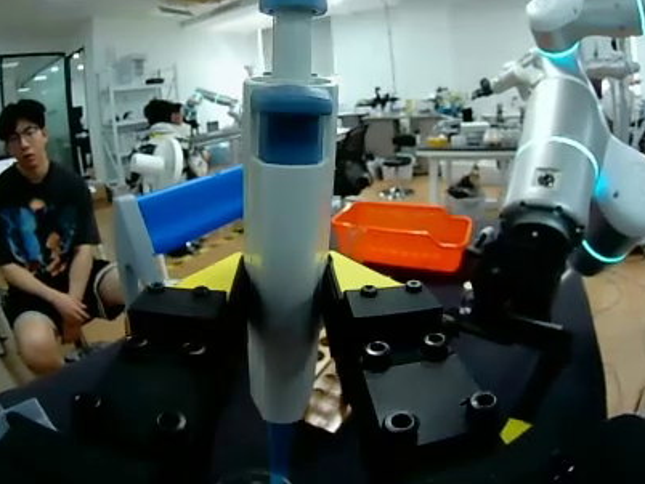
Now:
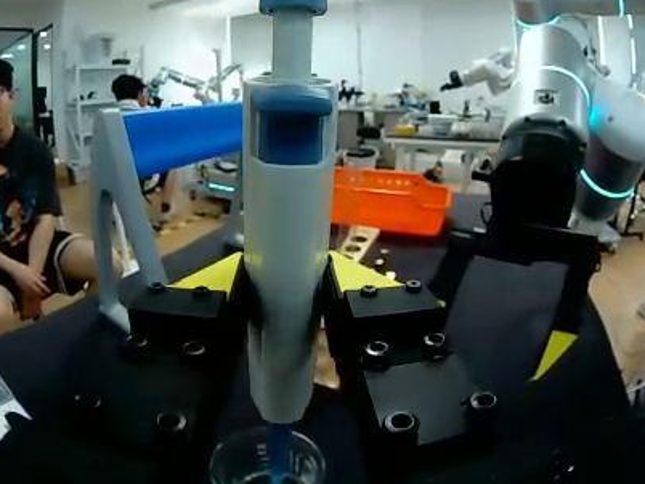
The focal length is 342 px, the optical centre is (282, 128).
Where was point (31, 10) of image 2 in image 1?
[60, 35]
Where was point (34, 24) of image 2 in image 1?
[65, 48]
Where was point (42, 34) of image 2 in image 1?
[74, 56]
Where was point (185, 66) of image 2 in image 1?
[218, 85]
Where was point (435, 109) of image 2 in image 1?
[468, 116]
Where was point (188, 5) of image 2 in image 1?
[218, 21]
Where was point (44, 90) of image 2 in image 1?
[79, 110]
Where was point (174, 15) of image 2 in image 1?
[204, 31]
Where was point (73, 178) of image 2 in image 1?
[111, 198]
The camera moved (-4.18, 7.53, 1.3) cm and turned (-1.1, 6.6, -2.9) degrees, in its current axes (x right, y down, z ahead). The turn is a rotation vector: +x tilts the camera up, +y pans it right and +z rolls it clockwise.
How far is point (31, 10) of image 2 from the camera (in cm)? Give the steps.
Same point in image 1: (60, 35)
Lens distortion: too large to triangulate
Depth ≈ 427.8 cm
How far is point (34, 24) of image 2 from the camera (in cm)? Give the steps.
Same point in image 1: (65, 48)
Lens distortion: too large to triangulate
Depth ≈ 444.9 cm
